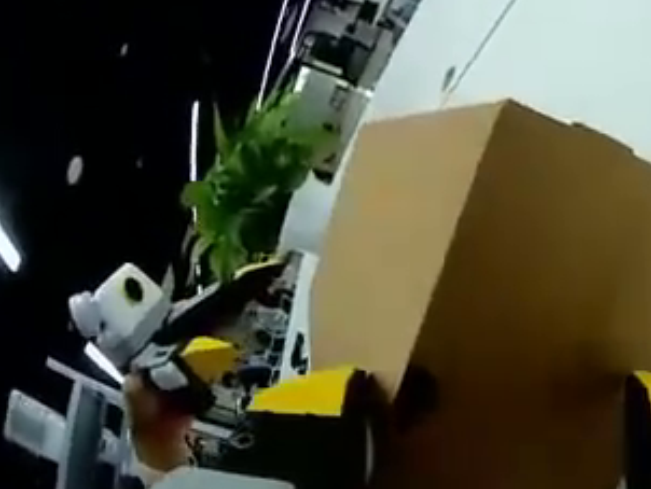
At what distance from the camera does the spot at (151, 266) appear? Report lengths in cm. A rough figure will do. ~513 cm
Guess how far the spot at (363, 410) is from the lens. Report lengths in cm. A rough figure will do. ~11 cm
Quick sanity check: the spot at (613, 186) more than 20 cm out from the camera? no
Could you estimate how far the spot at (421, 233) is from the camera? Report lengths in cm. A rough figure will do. ~12 cm
